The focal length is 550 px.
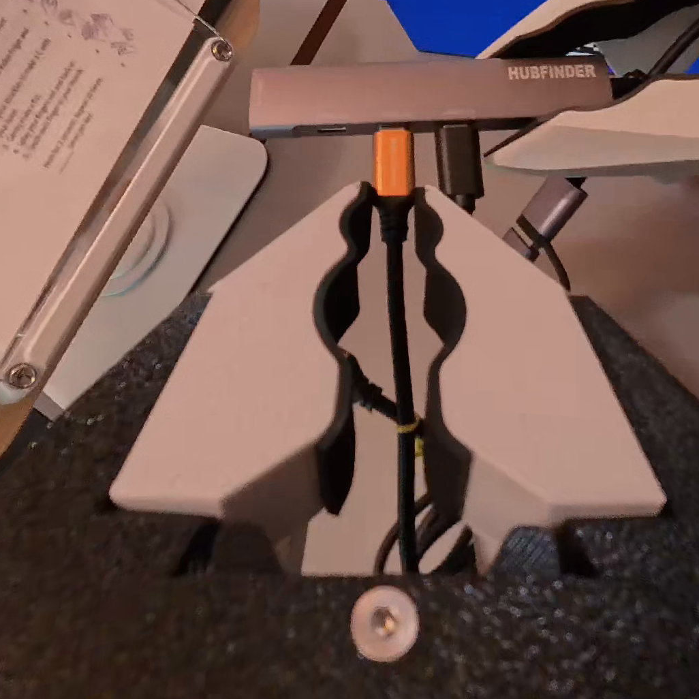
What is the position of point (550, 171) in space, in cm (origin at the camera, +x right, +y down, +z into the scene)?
(5.7, -5.2, 14.5)

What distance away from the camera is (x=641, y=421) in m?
0.074

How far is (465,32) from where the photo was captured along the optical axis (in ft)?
1.018

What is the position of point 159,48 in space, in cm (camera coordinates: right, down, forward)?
(-10.1, -16.3, 27.4)

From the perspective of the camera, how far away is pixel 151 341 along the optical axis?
0.294 feet

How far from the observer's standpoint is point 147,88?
0.273 metres

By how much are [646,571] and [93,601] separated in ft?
0.186

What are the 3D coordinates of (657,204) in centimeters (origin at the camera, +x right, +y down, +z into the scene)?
(15.7, -7.6, 25.7)

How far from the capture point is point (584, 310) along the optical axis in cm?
9.1

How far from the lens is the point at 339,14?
40.6 cm

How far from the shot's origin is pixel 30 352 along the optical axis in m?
0.258

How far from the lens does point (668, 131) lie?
0.122 meters

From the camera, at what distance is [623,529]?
0.065m
